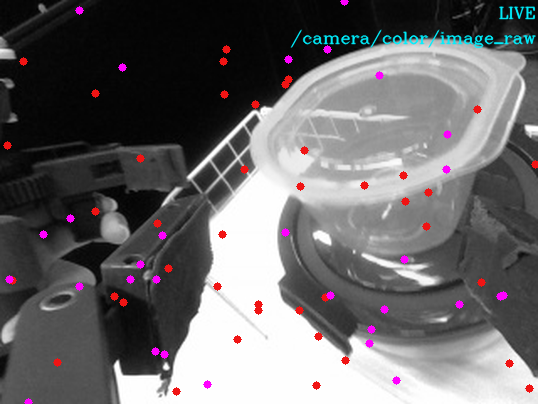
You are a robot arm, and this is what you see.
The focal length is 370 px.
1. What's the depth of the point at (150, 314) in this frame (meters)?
approx. 0.071 m
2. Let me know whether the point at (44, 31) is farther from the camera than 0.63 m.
yes
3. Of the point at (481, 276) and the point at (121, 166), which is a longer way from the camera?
the point at (121, 166)
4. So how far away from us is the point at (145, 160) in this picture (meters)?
approx. 0.202 m
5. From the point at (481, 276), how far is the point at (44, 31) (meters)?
approx. 1.061 m
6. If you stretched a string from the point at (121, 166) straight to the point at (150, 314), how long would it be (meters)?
approx. 0.153 m
